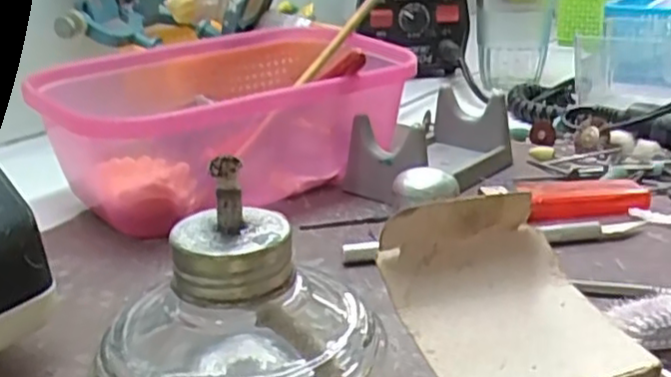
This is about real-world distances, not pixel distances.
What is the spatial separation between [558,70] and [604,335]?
0.689 metres

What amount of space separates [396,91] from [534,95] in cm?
18.4

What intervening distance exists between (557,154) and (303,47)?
0.172 metres

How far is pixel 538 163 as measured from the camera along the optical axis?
1.324 feet

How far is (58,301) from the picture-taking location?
10.78 inches

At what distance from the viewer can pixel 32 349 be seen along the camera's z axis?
0.790ft

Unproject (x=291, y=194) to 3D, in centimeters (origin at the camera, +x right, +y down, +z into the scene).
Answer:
(-2.3, 0.3, 36.5)

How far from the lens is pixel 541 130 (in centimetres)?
43.4

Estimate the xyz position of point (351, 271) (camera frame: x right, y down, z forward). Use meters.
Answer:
(0.007, 0.034, 0.286)

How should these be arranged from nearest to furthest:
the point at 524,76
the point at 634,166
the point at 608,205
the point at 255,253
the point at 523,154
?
1. the point at 255,253
2. the point at 608,205
3. the point at 634,166
4. the point at 523,154
5. the point at 524,76

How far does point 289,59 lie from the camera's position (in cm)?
45.1

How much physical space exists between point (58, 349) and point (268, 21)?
31.1 centimetres

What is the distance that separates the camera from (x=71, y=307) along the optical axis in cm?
26.8

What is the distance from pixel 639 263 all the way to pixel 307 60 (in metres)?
0.249

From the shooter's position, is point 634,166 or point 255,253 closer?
point 255,253

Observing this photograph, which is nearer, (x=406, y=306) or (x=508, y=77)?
(x=406, y=306)

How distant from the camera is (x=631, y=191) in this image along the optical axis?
13.16 inches

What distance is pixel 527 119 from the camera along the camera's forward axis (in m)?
0.494

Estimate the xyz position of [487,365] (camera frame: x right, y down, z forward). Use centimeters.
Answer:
(3.5, 4.1, 16.0)

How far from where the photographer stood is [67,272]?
29.5cm

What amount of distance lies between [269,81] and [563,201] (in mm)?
205

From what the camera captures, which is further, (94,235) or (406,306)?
(94,235)

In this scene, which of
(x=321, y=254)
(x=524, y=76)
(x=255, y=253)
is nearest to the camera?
(x=255, y=253)
